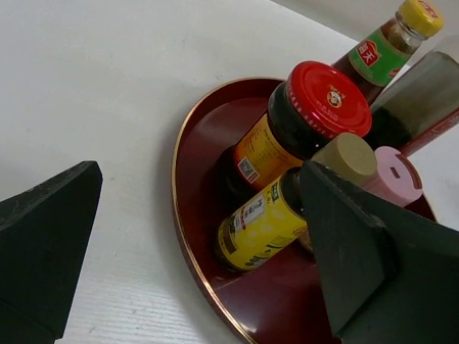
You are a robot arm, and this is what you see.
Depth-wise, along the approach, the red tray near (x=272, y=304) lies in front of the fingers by 0.007m.
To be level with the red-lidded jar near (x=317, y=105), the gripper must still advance 0.091m.
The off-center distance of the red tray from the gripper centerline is 0.053m right.
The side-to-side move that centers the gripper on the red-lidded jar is 0.073m right.
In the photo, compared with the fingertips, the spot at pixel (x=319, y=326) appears lower.
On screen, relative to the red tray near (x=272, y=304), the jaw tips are higher.
